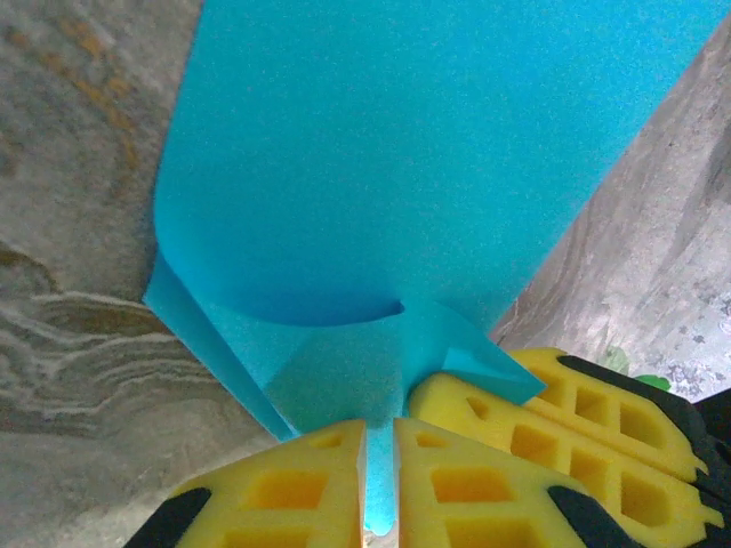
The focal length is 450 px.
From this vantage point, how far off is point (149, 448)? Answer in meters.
0.071 meters
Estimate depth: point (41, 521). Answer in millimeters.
65 millimeters
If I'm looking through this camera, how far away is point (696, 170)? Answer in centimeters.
18.3 centimeters
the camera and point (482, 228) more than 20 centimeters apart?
no
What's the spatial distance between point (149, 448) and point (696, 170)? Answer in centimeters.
21.6 centimeters
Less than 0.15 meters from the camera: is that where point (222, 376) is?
yes
